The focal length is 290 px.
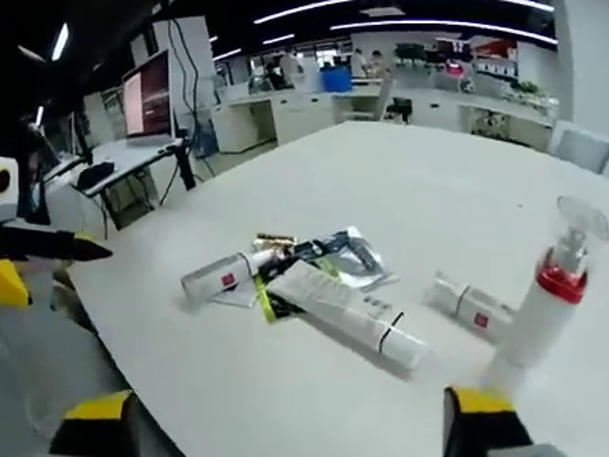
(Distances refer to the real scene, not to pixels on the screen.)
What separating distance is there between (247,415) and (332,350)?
100 millimetres

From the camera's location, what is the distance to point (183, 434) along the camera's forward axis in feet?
0.603

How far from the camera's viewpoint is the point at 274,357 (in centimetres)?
25.4

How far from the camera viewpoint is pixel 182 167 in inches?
32.72

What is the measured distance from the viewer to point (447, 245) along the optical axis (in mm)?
372

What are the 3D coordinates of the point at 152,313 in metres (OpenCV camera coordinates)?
(-0.197, 0.105, 0.325)

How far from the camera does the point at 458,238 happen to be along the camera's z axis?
1.258ft

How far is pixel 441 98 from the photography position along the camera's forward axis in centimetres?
212.3

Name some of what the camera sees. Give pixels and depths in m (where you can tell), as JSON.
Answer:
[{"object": "spray bottle", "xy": [544, 299]}, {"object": "long tube", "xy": [345, 310], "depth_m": 0.262}, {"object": "small tube", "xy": [471, 304], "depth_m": 0.244}]

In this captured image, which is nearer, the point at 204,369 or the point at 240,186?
the point at 204,369

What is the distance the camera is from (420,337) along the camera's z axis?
0.821 feet

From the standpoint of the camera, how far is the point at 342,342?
26.1 centimetres

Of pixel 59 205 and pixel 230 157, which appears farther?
pixel 230 157

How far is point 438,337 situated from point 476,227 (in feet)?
0.773

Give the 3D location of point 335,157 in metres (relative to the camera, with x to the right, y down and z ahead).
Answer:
(0.083, -0.191, 0.760)

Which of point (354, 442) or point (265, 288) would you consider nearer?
point (354, 442)

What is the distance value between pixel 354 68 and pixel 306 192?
5781 mm

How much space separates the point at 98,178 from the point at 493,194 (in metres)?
0.826
